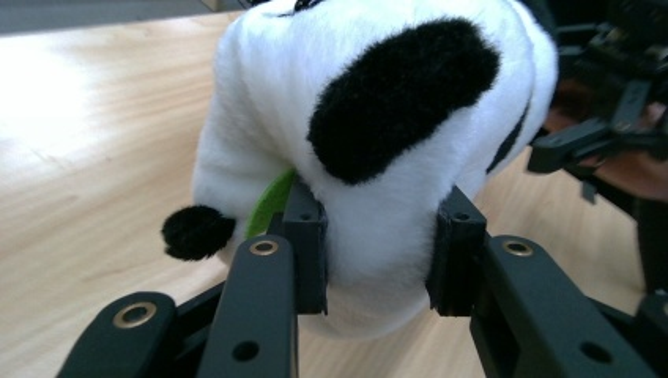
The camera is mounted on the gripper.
**Tell which is farther away: the spot at column 109, row 46 or the spot at column 389, row 300.**
spot at column 109, row 46

**What distance is the spot at column 89, row 156 from the camera at in centimeters? Just the number.**
24.3

**What's the z-distance of the spot at column 437, row 252 from the camera in centimeters? Just the number.**
8.5

**How far does the spot at column 359, row 139 lie from the point of view of this shot in centimeters? Just the number.**
8.4

**Next: the spot at column 635, row 296 or the spot at column 238, row 104, which is closer to the camera?**
spot at column 238, row 104

